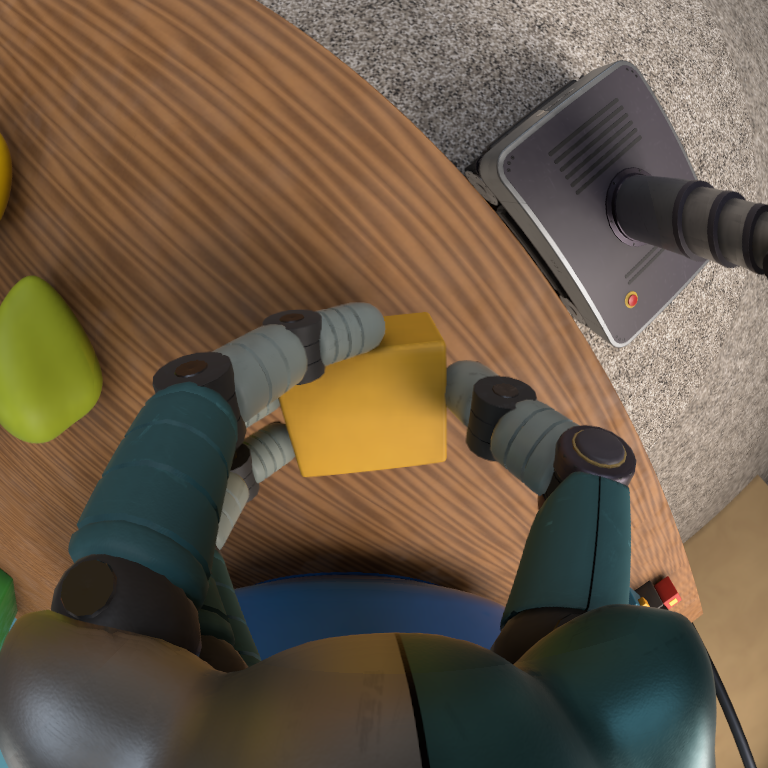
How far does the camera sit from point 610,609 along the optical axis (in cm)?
5.1

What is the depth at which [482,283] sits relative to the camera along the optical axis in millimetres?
254

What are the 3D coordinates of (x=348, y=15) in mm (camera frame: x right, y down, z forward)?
(-96, -998, 639)

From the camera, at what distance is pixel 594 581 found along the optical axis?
76mm

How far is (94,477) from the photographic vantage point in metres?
0.323

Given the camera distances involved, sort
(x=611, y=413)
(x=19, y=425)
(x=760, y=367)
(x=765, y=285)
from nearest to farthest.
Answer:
(x=19, y=425) → (x=611, y=413) → (x=765, y=285) → (x=760, y=367)

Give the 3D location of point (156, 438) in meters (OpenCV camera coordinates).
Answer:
(-0.054, 0.013, 0.075)

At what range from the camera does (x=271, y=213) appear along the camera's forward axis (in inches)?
8.63

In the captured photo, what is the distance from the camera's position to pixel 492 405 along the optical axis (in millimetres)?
157

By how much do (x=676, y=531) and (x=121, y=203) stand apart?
873 mm

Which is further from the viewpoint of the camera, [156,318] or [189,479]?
[156,318]

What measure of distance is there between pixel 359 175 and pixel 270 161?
6.0 cm

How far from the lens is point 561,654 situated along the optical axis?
46mm

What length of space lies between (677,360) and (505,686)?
1769mm

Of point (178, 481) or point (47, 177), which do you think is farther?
point (47, 177)

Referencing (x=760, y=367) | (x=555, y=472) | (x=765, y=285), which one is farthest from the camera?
(x=760, y=367)

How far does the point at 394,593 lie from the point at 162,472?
32.3cm

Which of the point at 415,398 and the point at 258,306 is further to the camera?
the point at 258,306

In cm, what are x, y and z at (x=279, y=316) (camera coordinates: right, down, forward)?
(-4.6, -2.9, 15.5)

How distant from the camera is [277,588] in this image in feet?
1.074

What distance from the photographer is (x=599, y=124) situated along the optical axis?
1.945ft

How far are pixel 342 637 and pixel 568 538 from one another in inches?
2.96

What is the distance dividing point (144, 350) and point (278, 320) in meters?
0.186
